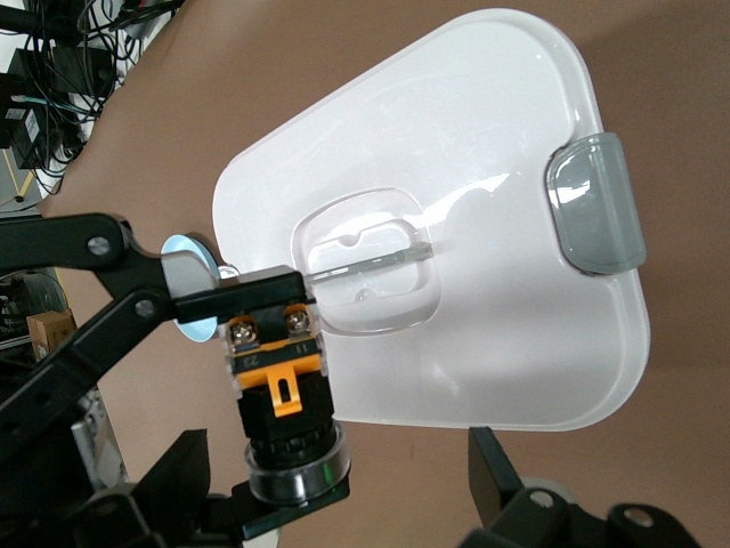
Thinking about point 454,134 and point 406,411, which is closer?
point 454,134

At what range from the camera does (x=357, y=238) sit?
31.1 cm

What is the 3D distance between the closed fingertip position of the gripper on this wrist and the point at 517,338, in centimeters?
13.2

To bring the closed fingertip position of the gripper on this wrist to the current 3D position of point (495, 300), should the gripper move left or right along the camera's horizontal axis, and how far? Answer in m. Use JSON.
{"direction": "right", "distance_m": 0.085}

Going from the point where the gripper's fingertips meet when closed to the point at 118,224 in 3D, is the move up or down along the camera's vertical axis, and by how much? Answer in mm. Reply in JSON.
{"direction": "up", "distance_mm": 79}

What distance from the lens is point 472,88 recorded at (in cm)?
23.6

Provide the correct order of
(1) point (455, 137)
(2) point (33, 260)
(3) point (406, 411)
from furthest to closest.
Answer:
(3) point (406, 411) > (1) point (455, 137) > (2) point (33, 260)

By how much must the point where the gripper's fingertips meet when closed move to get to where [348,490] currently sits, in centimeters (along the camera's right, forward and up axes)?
(0.2, 2.8, -3.4)

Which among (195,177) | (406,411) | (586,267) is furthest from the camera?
(195,177)

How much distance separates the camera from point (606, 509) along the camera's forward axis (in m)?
0.396

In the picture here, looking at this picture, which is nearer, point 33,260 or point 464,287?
point 33,260

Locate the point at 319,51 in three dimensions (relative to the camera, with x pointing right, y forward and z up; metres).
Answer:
(-0.054, 0.494, 0.252)

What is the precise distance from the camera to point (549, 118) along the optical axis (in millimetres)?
216

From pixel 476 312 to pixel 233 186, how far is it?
0.794ft

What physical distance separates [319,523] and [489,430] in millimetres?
646

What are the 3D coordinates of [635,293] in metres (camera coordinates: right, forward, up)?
(0.132, 0.215, -0.009)

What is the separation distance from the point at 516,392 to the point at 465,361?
3.4cm

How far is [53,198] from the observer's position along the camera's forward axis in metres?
1.143

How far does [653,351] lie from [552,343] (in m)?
0.168

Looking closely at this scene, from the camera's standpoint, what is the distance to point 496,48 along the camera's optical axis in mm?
224

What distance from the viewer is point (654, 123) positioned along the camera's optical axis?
1.041 ft

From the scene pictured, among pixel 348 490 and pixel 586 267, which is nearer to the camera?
pixel 348 490

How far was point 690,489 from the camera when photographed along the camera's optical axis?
35.0 centimetres

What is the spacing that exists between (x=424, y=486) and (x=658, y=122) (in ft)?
1.460

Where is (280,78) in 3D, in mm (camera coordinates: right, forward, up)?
(-108, 540, 243)

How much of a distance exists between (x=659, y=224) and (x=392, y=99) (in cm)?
22.2

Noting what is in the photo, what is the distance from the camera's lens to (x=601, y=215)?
0.207 metres
